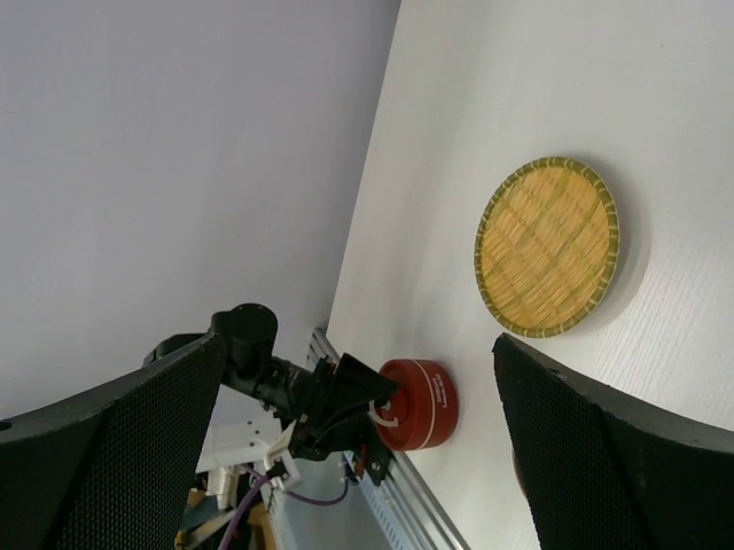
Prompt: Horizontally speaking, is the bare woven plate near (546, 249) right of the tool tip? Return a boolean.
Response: True

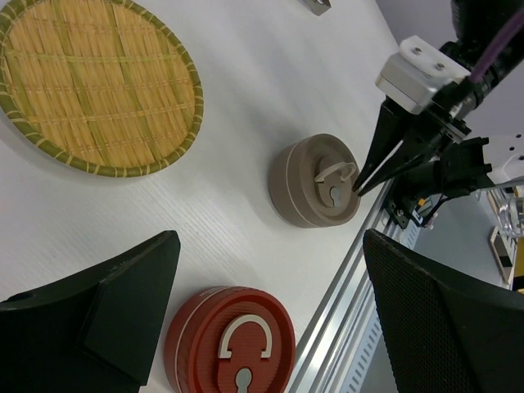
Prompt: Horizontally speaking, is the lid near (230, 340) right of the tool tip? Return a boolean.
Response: False

